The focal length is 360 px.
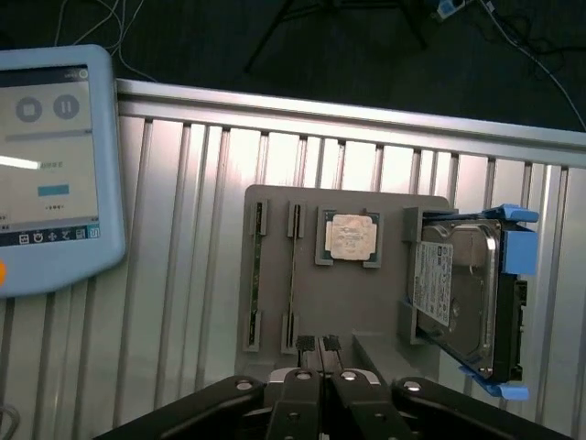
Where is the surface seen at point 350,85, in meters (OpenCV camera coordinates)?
(0.191, -0.456, 1.180)

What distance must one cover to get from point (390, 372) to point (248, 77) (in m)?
1.10

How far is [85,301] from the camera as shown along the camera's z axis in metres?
0.36

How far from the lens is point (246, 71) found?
1172 mm

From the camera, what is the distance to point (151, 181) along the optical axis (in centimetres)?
36.5

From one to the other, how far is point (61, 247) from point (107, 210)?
0.05m

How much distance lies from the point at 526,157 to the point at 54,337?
52.3 cm

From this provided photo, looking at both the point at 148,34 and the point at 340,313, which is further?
the point at 148,34

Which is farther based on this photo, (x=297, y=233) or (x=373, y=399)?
(x=297, y=233)

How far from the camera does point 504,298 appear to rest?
218mm

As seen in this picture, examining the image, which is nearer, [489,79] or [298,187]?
[298,187]

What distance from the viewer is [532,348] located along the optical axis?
37.6 centimetres

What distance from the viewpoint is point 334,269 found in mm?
361

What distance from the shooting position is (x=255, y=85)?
3.833ft

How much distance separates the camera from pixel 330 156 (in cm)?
37.2

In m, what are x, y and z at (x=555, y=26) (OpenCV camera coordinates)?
(0.912, -0.687, 1.236)

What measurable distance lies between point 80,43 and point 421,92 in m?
1.16

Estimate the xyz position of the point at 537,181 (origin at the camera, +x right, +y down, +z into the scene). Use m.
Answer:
(0.259, -0.046, 0.377)

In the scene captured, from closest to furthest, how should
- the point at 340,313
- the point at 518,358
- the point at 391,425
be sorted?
the point at 391,425 → the point at 518,358 → the point at 340,313

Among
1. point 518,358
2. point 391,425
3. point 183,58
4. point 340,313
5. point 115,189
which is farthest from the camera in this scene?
point 183,58

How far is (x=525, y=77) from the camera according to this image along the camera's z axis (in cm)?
122.3

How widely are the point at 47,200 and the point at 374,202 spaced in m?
0.31

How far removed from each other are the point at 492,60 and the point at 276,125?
119.0 centimetres
